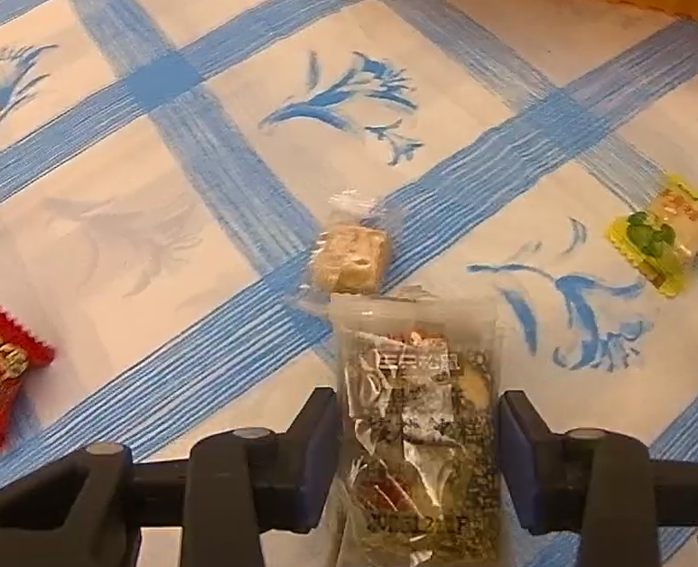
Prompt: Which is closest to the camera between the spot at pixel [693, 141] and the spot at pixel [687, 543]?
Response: The spot at pixel [687, 543].

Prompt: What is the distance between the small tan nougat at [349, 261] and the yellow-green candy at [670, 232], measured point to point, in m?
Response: 0.104 metres.

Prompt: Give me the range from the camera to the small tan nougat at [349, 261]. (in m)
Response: 0.203 metres.

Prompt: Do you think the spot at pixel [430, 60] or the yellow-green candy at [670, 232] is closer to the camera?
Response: The yellow-green candy at [670, 232].

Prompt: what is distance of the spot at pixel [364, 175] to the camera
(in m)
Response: 0.233 metres.

